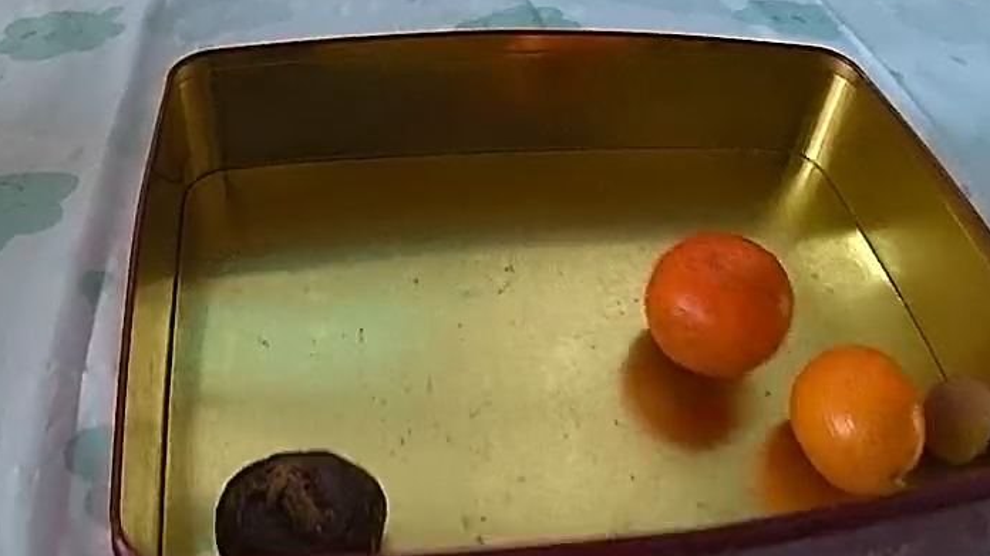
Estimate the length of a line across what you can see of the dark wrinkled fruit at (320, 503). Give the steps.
True size ≈ 3.8 cm
Edges: (215, 513), (385, 498)
Apparent size = √((385 - 215)² + (513 - 498)²) = 171 px
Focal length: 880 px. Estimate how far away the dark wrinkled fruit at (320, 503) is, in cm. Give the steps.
Depth = focal length × true size / apparent size = 880 × 3.8 / 171 = 19.6 cm
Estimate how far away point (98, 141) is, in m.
0.308
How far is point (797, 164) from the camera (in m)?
0.302
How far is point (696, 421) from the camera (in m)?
0.230
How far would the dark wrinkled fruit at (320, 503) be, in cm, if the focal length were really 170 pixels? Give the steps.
Depth = focal length × true size / apparent size = 170 × 3.8 / 171 = 3.8 cm
